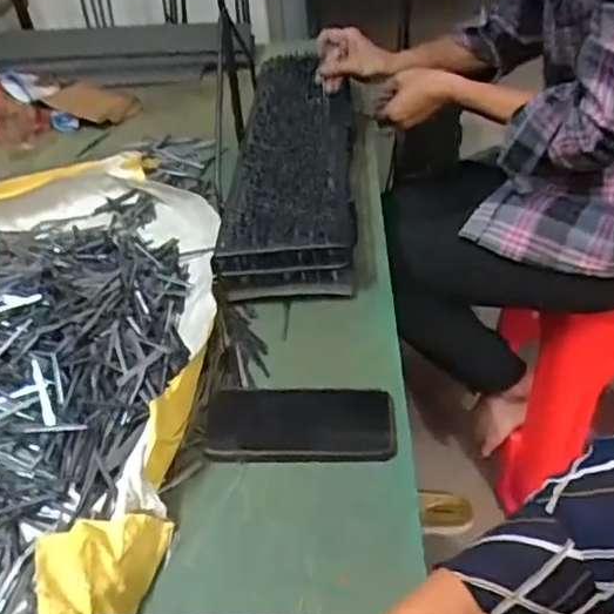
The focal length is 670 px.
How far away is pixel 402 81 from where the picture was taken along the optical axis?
93.1 centimetres

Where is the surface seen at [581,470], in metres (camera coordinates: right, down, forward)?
(0.150, 0.089, 0.377)

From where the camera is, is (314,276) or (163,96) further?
(163,96)

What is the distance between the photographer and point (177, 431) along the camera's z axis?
1.926 ft

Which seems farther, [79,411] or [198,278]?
[198,278]

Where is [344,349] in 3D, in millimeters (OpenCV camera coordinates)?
(39, 43, 700)

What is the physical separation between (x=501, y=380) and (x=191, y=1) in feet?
4.744

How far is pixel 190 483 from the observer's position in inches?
22.95

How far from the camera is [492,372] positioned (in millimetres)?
1153

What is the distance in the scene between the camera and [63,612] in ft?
1.396

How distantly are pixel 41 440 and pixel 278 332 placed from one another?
10.23 inches

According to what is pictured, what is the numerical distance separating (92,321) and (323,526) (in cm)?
31.7

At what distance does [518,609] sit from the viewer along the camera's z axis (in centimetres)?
33.0

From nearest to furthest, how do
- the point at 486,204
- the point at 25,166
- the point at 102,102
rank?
the point at 486,204
the point at 25,166
the point at 102,102

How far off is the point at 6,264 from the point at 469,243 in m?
0.585

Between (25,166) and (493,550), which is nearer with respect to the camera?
(493,550)

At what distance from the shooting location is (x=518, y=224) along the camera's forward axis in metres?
0.898

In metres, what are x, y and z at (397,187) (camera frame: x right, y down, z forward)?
(0.133, -0.177, 0.989)

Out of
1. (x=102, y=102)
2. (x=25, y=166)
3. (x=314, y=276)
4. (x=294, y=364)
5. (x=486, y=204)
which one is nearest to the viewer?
(x=294, y=364)

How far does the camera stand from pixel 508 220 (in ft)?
2.964

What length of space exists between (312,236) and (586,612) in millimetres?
463

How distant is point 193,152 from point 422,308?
1.460 feet

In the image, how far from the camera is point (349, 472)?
57.8 cm
